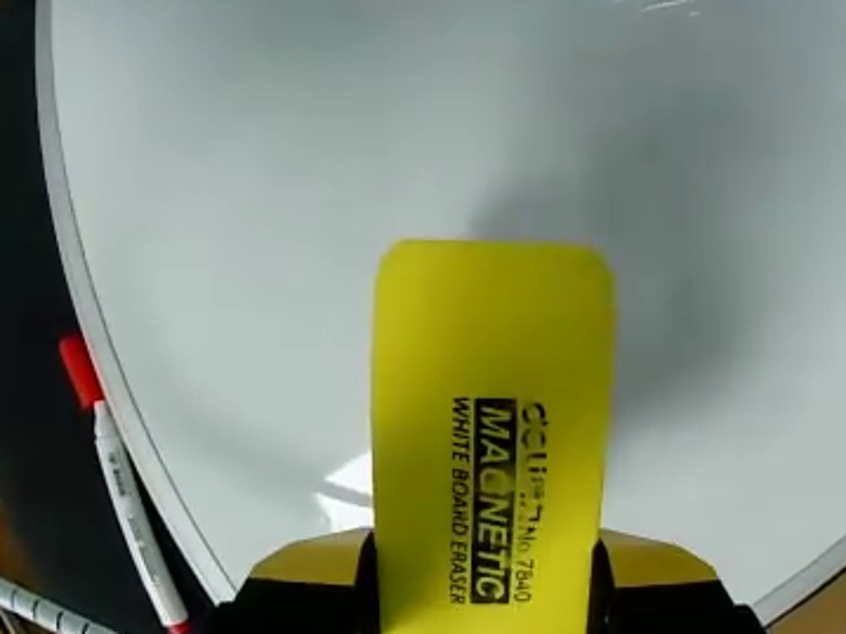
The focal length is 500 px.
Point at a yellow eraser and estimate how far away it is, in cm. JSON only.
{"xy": [488, 333], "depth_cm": 9.1}
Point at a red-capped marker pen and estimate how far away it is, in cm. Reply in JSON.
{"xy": [149, 559], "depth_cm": 17.9}
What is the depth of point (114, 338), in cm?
18.4
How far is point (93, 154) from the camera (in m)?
0.188
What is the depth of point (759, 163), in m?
0.174
